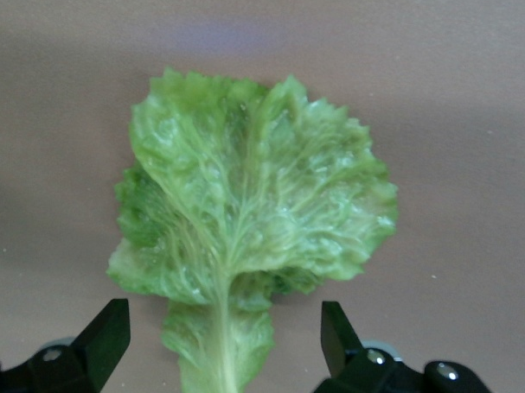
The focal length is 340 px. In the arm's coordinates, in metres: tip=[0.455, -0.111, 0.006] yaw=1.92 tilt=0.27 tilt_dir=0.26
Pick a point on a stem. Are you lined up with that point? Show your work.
Stem: pixel (227, 358)
Going straight down, the gripper lands at: (228, 308)
Gap right in the image ≈ 0.001 m
Gap up in the image ≈ -0.011 m
Image right, in the arm's axes = (cos(yaw), sin(yaw)) = (cos(1.92), sin(1.92)) = (-0.342, 0.940)
Image up, in the arm's axes = (-sin(yaw), cos(yaw)) = (-0.940, -0.342)
Move = gap right × image right + gap up × image up = 0.001 × (-0.342, 0.940) + (-0.011) × (-0.940, -0.342) = (0.010, 0.005) m
New position = tip + move = (0.455, -0.111) + (0.010, 0.005) = (0.465, -0.106) m
Distance to move = √(0.010² + 0.005²) = 0.011 m
Lined up (within 0.02 m)? 0.011 < 0.02, so yes
